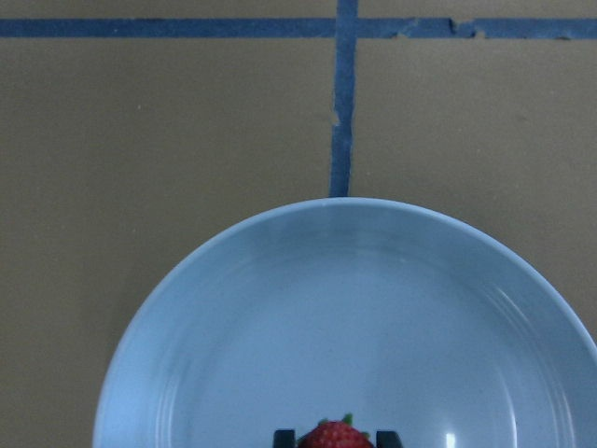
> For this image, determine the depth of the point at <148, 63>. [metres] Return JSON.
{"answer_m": 0.209}
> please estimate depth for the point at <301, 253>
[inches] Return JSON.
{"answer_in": 7.2}
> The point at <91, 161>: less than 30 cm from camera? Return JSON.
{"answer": true}
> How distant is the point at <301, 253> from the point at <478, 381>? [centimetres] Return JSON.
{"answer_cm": 9.1}
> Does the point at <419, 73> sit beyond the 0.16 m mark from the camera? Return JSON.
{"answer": true}
